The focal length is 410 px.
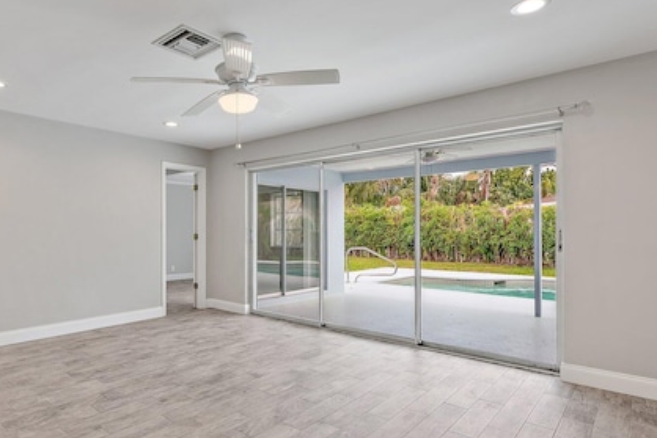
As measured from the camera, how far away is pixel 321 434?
7.91ft

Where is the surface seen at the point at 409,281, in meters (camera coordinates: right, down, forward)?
(1.72, 1.42, 9.30)

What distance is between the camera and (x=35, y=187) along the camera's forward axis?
421 centimetres

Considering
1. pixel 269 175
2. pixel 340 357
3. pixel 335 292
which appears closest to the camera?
pixel 340 357

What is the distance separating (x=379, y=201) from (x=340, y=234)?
93 centimetres

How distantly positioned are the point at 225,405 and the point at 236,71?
2272mm

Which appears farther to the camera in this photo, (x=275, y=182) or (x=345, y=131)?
(x=275, y=182)

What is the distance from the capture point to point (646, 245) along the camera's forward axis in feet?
10.9

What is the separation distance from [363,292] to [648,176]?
5.12 meters

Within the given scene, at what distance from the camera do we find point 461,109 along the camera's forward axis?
4140 mm

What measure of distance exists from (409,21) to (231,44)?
1.12 m

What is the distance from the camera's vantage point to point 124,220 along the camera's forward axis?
508 centimetres

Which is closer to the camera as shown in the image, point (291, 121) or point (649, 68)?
point (649, 68)

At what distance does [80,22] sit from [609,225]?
403 cm

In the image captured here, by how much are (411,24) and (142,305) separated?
464cm

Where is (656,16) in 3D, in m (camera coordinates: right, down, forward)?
(1.95, -1.22, 2.84)

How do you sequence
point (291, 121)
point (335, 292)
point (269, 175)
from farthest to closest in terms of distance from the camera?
1. point (335, 292)
2. point (269, 175)
3. point (291, 121)

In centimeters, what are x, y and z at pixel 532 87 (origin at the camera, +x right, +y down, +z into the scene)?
(169, -112, 380)

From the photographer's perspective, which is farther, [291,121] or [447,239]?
[447,239]

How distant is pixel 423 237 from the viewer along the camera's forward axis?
4.85 m

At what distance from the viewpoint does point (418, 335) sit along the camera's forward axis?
14.4 feet

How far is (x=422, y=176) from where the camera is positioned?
14.9 ft

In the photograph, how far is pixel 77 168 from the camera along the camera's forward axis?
181 inches
